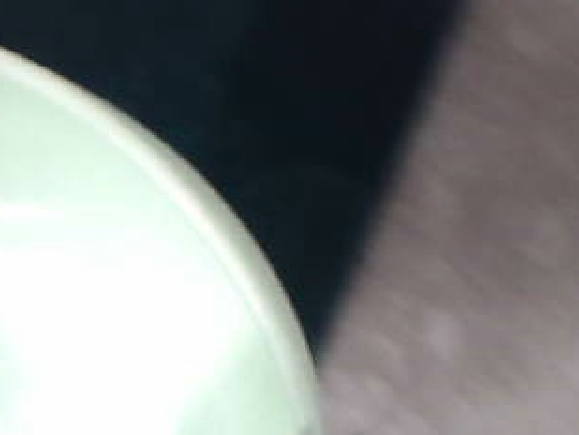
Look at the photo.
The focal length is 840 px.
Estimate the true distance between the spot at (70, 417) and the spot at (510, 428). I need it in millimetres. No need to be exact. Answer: Straight line: 145 mm.
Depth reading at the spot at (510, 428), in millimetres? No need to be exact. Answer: It's roughly 256 mm from the lens.
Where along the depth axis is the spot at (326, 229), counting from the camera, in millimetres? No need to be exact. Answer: Roughly 262 mm from the viewpoint.
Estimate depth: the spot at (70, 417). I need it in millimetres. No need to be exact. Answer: 166 mm or so.
